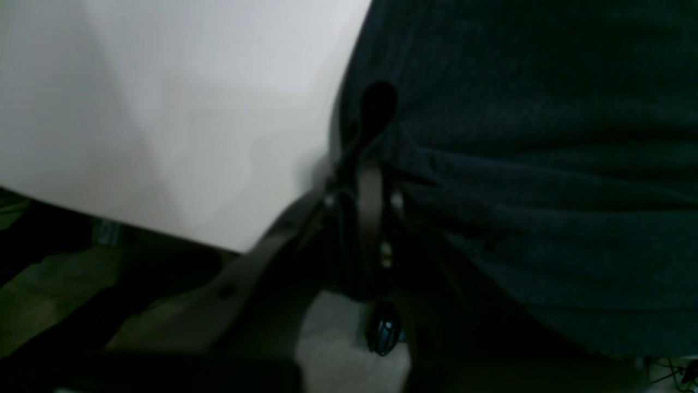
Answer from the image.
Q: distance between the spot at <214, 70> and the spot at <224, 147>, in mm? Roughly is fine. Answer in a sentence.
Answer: The straight-line distance between the spot at <214, 70> and the spot at <224, 147> is 29 mm.
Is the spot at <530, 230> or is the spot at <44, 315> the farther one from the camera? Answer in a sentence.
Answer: Comparing the spot at <44, 315> and the spot at <530, 230>, the more distant object is the spot at <44, 315>.
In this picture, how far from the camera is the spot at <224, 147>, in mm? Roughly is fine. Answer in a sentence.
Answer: The camera is separated from the spot at <224, 147> by 115 mm.
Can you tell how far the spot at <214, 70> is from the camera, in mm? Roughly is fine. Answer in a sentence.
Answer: From the lens, the spot at <214, 70> is about 110 mm away.
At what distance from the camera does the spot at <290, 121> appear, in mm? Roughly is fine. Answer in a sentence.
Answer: Relative to the camera, the spot at <290, 121> sits at a depth of 117 mm.
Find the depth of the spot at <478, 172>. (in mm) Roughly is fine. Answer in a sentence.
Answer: The depth of the spot at <478, 172> is 115 mm.
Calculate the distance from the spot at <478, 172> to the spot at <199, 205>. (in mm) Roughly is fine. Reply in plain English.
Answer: Straight-line distance, the spot at <478, 172> to the spot at <199, 205>: 111 mm.
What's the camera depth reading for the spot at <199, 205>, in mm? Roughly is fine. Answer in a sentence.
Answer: The distance from the camera to the spot at <199, 205> is 117 mm.
